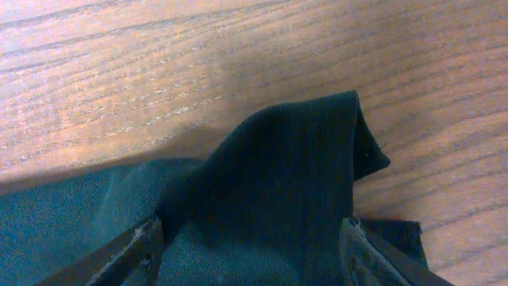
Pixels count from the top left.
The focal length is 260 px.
(1) In the approach direction, what's the distance between the fingertips and the black garment near x=251, y=206, in cm? Roughly is fine.
Solution: 2
